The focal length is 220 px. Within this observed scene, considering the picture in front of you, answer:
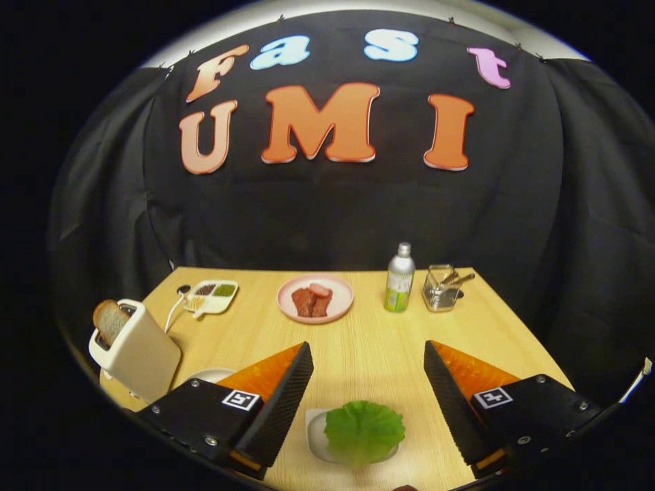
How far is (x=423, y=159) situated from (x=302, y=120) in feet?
1.36

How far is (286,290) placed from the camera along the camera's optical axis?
594 millimetres

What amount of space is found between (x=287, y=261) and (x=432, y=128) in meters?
0.75

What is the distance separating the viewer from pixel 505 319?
15.32 inches

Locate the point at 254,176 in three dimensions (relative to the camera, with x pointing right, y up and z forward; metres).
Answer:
(-0.266, 0.275, 0.735)

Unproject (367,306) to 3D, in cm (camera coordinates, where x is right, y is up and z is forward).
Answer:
(9.5, -17.2, 52.5)

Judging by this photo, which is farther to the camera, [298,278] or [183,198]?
[183,198]

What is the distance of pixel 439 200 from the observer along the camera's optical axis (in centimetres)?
66.7

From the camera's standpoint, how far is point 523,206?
1.981 feet

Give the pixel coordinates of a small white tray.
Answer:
(314, 431)

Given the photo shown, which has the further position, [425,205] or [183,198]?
[183,198]

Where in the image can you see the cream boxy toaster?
(134, 354)

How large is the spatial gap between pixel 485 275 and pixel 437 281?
0.46 m

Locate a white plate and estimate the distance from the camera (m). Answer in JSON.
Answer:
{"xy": [209, 375], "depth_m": 0.311}

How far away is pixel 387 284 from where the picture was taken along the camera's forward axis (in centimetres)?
48.0

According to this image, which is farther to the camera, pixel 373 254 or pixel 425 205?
pixel 373 254

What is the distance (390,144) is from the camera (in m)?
0.61

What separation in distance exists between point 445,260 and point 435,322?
0.40m

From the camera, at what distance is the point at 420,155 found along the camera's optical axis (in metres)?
0.61

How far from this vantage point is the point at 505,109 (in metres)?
0.46
